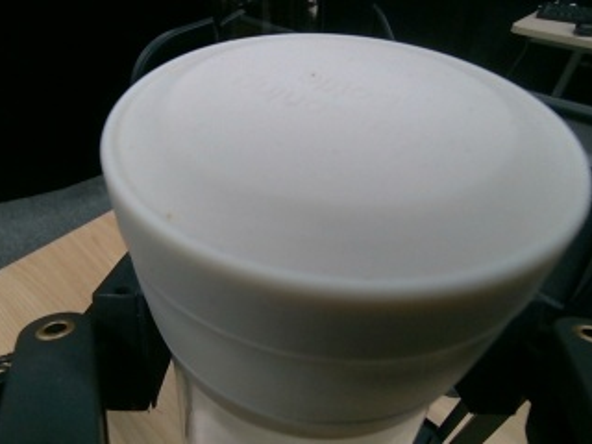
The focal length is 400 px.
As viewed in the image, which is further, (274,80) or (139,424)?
(139,424)

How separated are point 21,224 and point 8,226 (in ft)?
0.16

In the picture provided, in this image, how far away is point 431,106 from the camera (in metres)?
0.06

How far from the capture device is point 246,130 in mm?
57

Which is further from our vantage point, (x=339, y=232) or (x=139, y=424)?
(x=139, y=424)

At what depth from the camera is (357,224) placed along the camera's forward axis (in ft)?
0.16

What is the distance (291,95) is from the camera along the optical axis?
0.210 ft

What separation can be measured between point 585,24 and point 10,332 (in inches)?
63.27

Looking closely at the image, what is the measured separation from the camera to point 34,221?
1.54m

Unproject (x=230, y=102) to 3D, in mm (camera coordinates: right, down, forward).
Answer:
(-10, -18, 61)

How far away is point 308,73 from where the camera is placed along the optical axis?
0.226 ft

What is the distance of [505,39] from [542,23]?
1.238ft

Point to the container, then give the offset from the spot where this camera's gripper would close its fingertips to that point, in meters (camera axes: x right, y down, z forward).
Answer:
(341, 230), offset (0.006, -0.006, -0.066)

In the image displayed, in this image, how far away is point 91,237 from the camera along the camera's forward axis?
0.56 metres

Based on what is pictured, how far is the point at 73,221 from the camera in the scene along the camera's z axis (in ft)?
5.11

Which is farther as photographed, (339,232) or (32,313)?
(32,313)

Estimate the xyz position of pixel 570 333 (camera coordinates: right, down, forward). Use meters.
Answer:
(0.044, 0.018, 0.068)

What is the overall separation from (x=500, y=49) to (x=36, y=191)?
78.16 inches
